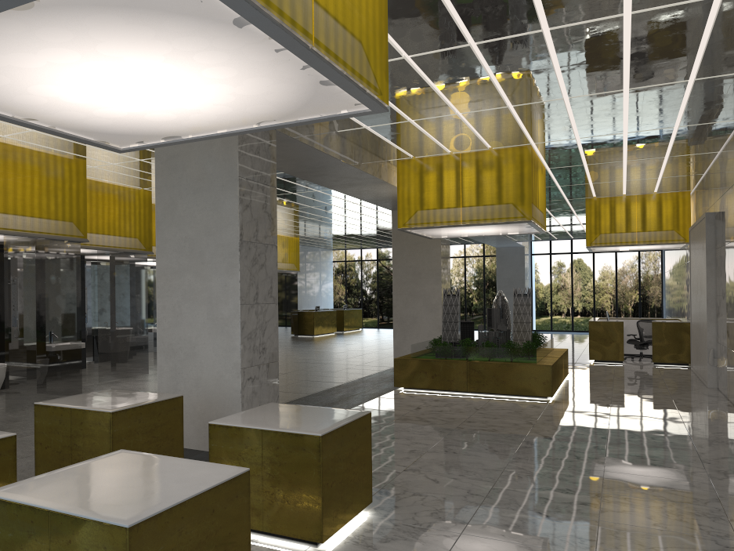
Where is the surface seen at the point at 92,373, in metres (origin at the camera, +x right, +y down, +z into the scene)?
(-8.72, 3.16, 20.17)

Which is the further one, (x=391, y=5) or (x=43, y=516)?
(x=391, y=5)

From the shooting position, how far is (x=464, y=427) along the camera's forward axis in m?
13.3

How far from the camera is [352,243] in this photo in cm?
4556

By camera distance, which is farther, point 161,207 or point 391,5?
point 161,207

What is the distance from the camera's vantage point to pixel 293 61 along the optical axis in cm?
478

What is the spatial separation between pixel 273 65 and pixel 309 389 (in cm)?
1369

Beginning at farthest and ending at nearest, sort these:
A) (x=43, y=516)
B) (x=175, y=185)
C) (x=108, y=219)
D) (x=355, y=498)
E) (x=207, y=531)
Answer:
(x=108, y=219)
(x=175, y=185)
(x=355, y=498)
(x=207, y=531)
(x=43, y=516)

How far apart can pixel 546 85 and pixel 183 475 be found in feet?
31.3

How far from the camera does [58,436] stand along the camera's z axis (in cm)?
759

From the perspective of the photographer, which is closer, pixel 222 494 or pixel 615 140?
pixel 222 494

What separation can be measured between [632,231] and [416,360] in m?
12.2

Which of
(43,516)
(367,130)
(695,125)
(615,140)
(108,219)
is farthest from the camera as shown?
(108,219)

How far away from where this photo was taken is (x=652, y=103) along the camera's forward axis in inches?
543

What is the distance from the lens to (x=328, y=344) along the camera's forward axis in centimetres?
3418

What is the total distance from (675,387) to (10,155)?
17705 mm

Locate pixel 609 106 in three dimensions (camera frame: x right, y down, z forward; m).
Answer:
(4.27, -3.07, 13.82)

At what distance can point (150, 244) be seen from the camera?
20.5 meters

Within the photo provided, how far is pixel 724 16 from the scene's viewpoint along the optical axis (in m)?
9.72

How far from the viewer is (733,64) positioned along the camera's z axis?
11778 mm

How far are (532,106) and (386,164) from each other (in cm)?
501

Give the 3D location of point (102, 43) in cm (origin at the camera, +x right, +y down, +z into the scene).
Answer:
(-168, -151, 410)

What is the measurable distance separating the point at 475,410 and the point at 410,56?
8106 mm
